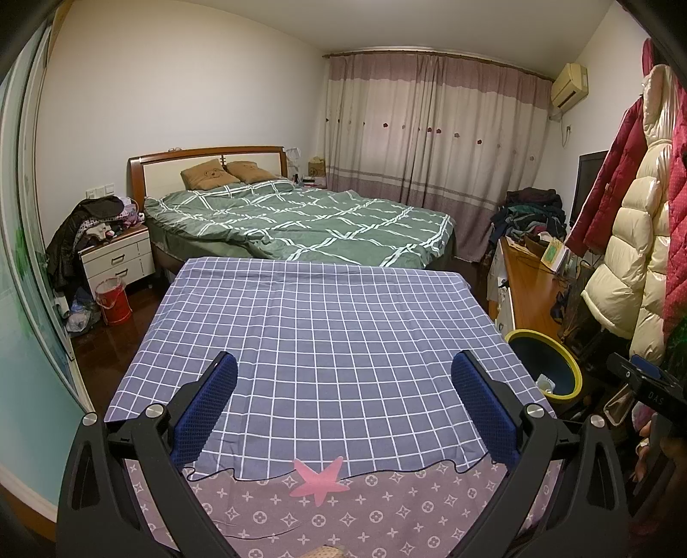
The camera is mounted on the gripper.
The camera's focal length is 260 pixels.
Question: More than 30 cm between the camera and pixel [261, 453]? (yes/no)
Answer: No.

Question: Which is at a greater distance from the camera, pixel [533, 309] or pixel [471, 275]?
Answer: Between pixel [533, 309] and pixel [471, 275], the object deeper in the scene is pixel [471, 275].

Question: From the camera, how far is pixel [451, 487]?
Answer: From the look of it, pixel [451, 487] is 19.4 cm from the camera.

Question: Compare the depth of pixel [346, 216] and pixel [339, 131]. Which is farther?
Answer: From the camera's viewpoint, the farther of pixel [346, 216] and pixel [339, 131] is pixel [339, 131].

